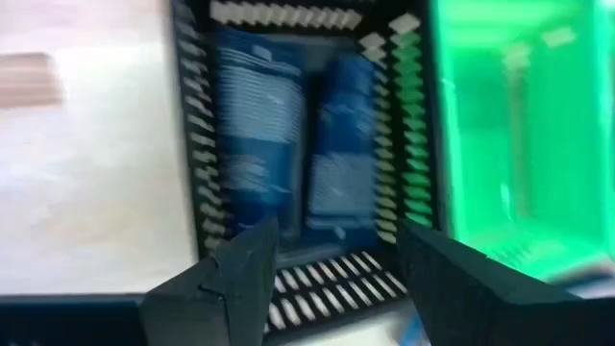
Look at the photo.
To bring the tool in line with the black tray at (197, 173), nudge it left.
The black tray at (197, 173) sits 4in from the camera.
